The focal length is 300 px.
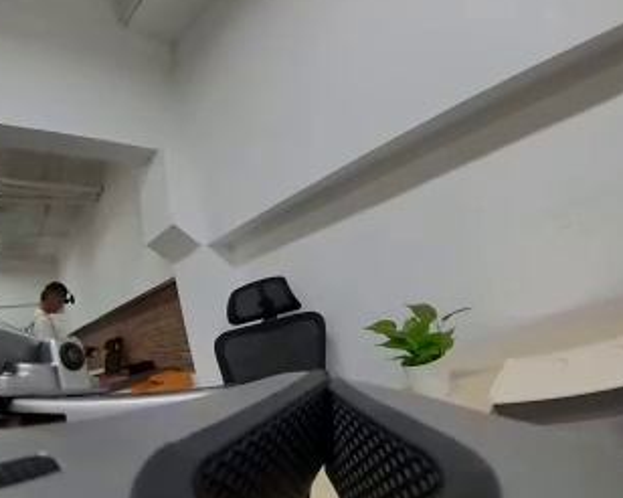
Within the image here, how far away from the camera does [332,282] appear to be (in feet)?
4.540

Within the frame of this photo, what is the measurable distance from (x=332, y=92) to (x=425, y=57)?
399 millimetres

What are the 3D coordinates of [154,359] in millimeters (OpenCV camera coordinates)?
(-1535, 1098, 2800)

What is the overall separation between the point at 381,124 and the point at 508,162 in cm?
47.0

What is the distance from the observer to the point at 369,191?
1.242 m

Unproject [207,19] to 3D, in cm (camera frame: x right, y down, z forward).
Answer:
(-74.5, -156.6, 172.8)

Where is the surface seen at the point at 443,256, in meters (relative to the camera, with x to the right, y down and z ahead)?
(0.484, 0.032, 1.065)

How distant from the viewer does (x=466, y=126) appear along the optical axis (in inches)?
38.34

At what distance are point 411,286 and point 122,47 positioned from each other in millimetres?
2321

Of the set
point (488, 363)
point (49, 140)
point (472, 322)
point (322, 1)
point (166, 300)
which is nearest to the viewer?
point (488, 363)

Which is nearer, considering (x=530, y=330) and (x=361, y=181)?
(x=530, y=330)

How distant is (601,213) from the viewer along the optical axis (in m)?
0.725

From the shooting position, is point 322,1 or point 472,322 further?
point 322,1

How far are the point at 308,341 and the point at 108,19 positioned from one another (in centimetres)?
245.9

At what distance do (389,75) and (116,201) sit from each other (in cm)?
307.2

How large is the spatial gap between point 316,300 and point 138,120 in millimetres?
1518

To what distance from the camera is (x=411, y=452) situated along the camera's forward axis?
0.068 m

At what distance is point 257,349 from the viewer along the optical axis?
4.466ft

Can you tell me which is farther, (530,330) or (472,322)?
(472,322)

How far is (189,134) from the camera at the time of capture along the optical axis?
1826 mm

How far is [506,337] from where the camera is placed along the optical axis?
84.4cm

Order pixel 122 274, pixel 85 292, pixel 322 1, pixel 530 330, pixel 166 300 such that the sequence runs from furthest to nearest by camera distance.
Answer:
pixel 85 292, pixel 122 274, pixel 166 300, pixel 322 1, pixel 530 330

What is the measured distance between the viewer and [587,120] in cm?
71.7
